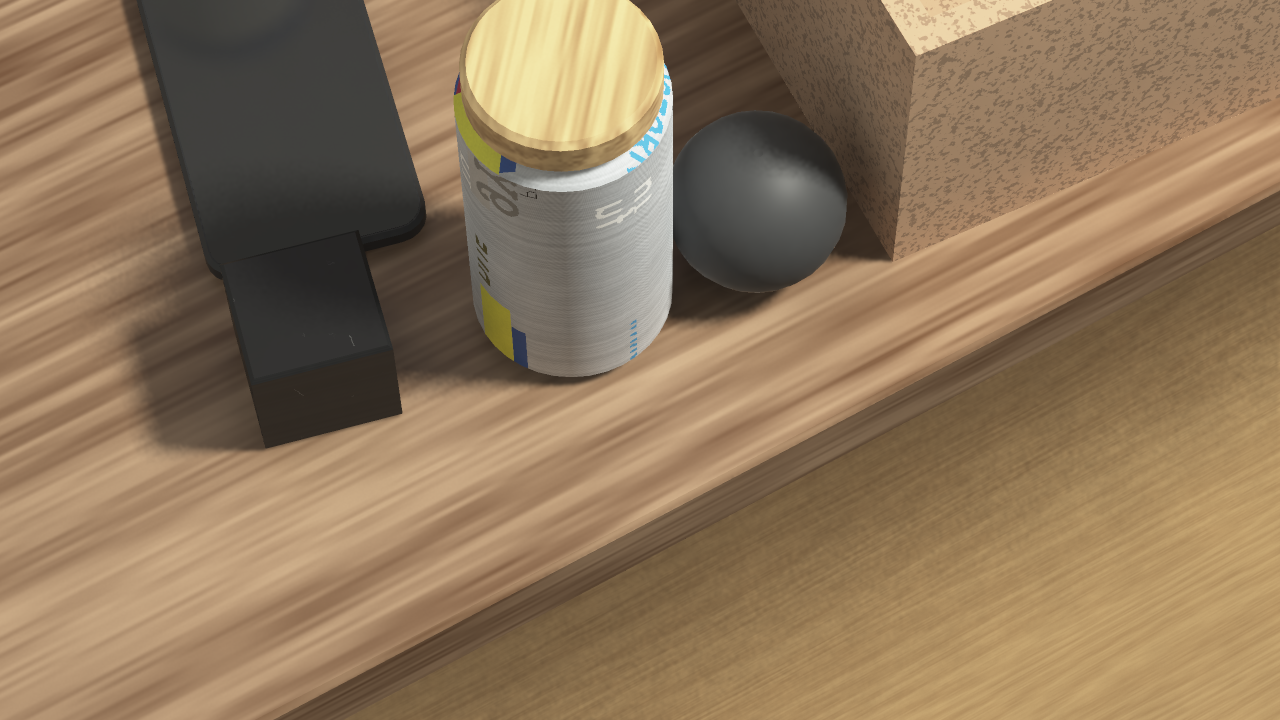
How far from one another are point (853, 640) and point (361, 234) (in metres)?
0.988

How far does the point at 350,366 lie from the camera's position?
1052 mm

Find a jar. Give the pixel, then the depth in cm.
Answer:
(567,181), 98.9 cm

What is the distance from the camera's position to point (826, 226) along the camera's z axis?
3.525 ft

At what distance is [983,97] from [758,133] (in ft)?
0.237

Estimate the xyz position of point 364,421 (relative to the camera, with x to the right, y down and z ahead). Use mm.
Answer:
(-87, 20, 1085)

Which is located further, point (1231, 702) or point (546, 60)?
point (1231, 702)

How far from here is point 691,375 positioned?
109.5 cm

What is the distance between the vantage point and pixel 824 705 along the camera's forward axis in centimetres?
203.2

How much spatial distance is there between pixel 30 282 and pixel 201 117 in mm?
79

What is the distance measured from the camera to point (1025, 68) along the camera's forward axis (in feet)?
3.434

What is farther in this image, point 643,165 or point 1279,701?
point 1279,701

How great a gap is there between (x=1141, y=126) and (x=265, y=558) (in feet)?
1.039

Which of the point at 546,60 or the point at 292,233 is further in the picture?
the point at 292,233

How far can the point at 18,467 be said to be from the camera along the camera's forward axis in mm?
1081

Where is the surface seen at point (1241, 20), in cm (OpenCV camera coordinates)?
(19.1, -10.8, 108.6)

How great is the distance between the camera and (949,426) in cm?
212.1

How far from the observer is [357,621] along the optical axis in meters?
1.054
